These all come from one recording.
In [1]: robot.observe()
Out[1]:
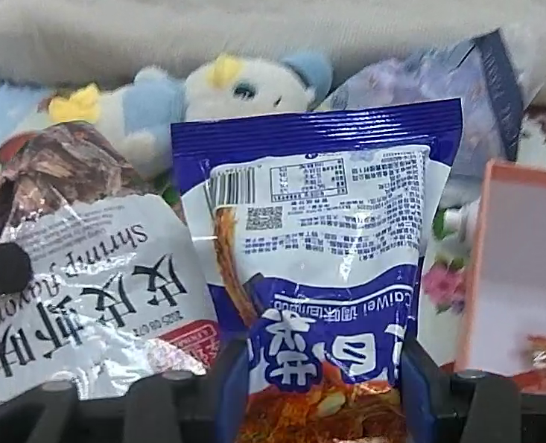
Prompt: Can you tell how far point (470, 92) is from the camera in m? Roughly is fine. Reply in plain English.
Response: Depth: 0.44 meters.

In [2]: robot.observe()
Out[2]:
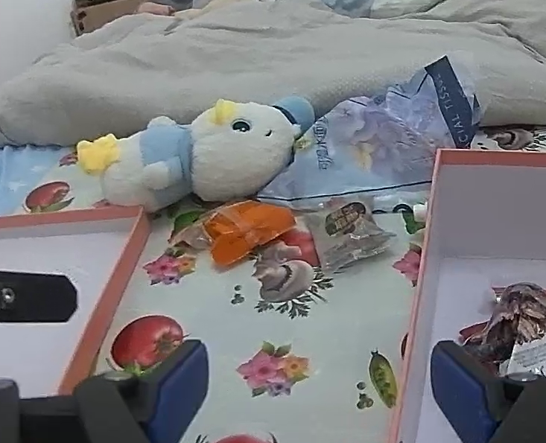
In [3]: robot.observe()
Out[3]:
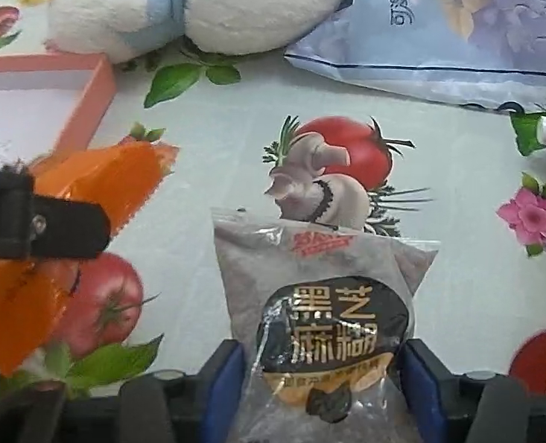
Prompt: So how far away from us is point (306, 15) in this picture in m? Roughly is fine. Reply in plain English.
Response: I'd say 0.35 meters.

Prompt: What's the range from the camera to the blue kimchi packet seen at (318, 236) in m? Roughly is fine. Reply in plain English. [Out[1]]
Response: I'd say 0.16 meters.

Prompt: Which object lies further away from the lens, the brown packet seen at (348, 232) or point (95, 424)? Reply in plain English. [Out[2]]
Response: The brown packet seen at (348, 232) lies farther out.

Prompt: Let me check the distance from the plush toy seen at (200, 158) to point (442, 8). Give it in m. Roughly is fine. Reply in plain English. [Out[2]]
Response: That's roughly 0.60 meters.

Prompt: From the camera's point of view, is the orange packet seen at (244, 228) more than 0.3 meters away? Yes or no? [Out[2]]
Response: yes

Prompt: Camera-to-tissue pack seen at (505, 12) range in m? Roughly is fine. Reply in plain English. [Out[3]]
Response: Looks like 0.32 meters.

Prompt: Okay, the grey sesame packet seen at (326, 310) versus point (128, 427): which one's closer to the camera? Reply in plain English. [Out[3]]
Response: Point (128, 427) is the nearer one.

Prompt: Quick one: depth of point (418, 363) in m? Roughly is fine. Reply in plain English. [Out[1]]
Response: Roughly 0.12 meters from the viewpoint.

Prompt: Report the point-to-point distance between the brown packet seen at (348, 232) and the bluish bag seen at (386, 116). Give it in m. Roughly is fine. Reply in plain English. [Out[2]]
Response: The distance is about 0.14 meters.

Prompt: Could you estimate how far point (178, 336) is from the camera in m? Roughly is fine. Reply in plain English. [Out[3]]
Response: Its depth is about 0.27 meters.

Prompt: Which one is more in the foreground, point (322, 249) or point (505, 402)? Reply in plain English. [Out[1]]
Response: Should be point (505, 402).

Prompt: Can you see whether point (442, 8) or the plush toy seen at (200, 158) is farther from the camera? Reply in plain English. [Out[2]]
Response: Point (442, 8) is deeper.

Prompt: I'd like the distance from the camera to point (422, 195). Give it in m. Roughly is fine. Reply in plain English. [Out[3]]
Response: Around 0.31 meters.

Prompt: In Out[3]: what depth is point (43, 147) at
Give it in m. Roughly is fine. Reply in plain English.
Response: Roughly 0.36 meters from the viewpoint.

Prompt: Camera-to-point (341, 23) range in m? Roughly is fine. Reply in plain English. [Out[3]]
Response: Approximately 0.35 meters.

